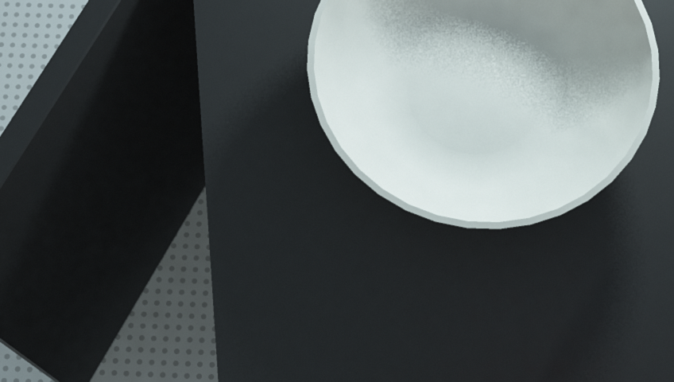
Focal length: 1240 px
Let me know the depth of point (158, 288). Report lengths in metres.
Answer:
about 0.888 m
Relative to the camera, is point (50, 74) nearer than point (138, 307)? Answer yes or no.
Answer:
yes
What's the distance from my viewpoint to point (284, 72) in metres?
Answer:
about 0.589 m
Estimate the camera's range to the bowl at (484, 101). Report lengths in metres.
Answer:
about 0.579 m
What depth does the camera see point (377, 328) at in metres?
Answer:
about 0.551 m
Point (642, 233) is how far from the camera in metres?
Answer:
about 0.563 m
